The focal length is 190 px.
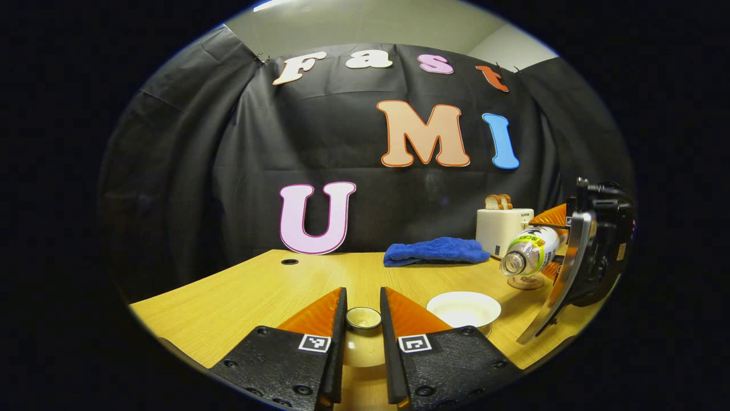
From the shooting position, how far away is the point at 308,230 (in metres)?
0.745

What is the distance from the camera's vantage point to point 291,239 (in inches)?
27.02

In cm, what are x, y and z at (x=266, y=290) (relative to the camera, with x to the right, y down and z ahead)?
(-21.4, 20.1, 32.0)

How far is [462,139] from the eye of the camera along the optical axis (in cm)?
66.7

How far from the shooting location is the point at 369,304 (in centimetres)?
28.6

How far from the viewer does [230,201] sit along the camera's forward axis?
645mm

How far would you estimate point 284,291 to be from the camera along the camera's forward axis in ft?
1.061

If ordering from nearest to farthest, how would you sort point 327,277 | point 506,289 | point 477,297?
point 477,297 < point 506,289 < point 327,277

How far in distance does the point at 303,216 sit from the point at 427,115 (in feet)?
2.347

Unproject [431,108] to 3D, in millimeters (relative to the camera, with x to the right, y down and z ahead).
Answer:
(298, -503, 655)

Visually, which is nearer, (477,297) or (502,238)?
(477,297)

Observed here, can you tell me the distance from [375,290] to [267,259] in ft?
1.364

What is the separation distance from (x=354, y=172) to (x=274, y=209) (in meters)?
0.392

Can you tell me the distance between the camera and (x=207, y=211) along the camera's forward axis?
1.907ft

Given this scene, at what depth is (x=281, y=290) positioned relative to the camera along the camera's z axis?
1.085 ft

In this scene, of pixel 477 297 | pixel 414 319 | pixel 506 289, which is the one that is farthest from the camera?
pixel 506 289

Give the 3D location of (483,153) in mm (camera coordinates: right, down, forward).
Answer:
(544, -285, 669)

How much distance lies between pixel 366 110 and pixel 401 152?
266 mm

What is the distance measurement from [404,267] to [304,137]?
0.715 metres

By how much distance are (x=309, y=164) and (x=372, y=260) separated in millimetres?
510

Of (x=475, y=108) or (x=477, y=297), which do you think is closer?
(x=477, y=297)

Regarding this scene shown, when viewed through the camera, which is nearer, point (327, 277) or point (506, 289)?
point (506, 289)

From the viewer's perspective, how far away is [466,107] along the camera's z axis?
64.8 cm
